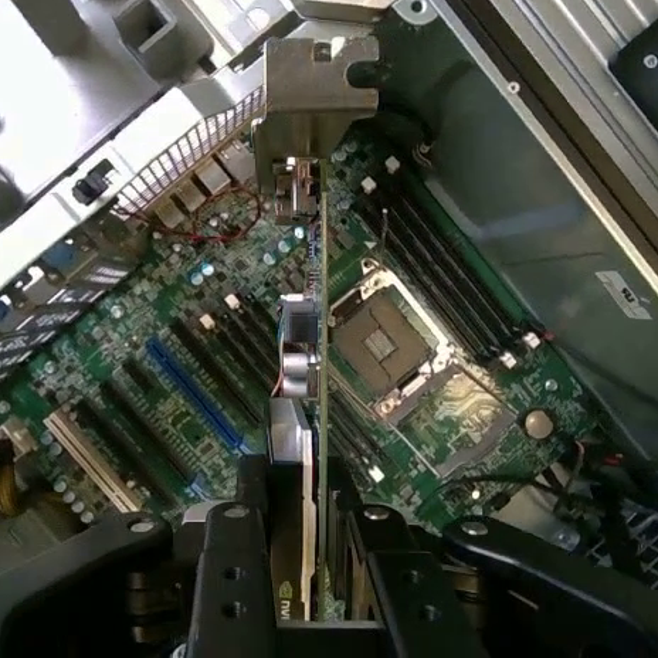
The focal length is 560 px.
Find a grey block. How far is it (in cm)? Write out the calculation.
Position in the image: (146, 26)
Edges: (127, 2), (182, 69)
Span in pixels = sqrt((182 - 127)^2 + (69 - 2)^2) = 87 px
Actual span: about 5.6 cm
Distance from the camera = focal length * actual span / span in pixels = 560 * 5.6 / 87 = 36.0 cm
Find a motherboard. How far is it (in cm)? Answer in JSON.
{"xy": [141, 406], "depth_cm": 37.6}
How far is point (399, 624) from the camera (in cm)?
7.3
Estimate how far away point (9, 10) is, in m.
0.38
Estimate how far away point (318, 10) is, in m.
0.23
